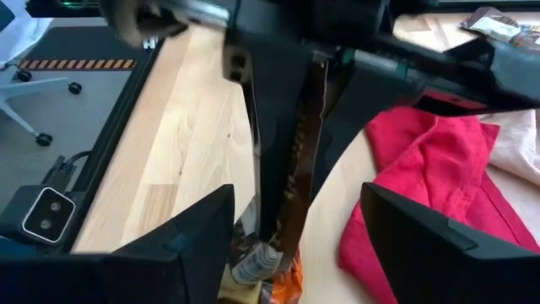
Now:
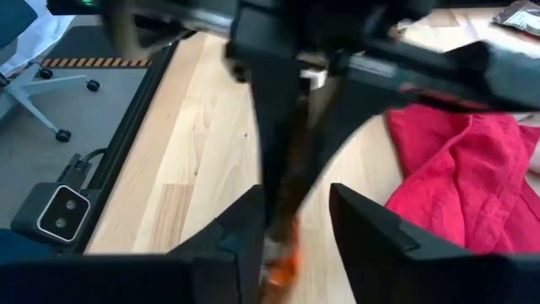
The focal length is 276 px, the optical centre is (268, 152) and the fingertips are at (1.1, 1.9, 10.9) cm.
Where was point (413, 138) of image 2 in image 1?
[386, 137]
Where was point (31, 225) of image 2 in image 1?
[16, 226]
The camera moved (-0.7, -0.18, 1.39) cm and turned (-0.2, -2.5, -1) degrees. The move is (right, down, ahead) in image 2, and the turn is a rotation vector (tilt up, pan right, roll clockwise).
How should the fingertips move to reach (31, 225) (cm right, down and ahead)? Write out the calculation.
Same point in image 1: (16, 226)
Lens distortion: small
Without the rotation = (16, 226) rotated by (0.2, 2.5, 1) degrees = (36, 218)
Parallax in y = 218 − 225 = -7 px, too small to triangulate
Depth ≈ 22.9 cm
Right of the camera ≈ -20.0 cm
Down from the camera ≈ 6.2 cm
From the fingertips = (right, down, depth) − fingertips = (-20.0, 6.2, 22.9) − (1.1, 1.9, 10.9) = (-21.1, 4.3, 12.0) cm
Would the fingertips close on that exact spot? no
